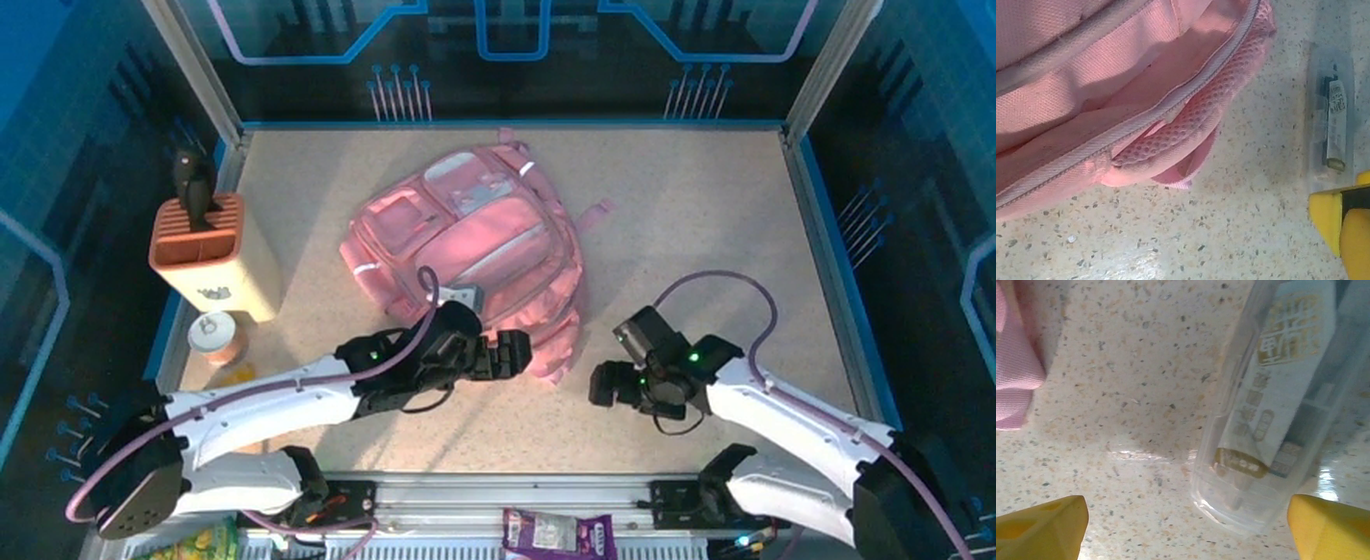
1. Relative to my gripper, is the backpack at column 1032, row 35 on the left or the right?
Left.
2. Tell me whether the backpack at column 1032, row 35 is above or below the gripper axis in the wrist view, and how far.
40 mm up.
3. How far ahead of the fingertips is the backpack at column 1032, row 35, measured along the gripper's pointing direction?
31 mm.
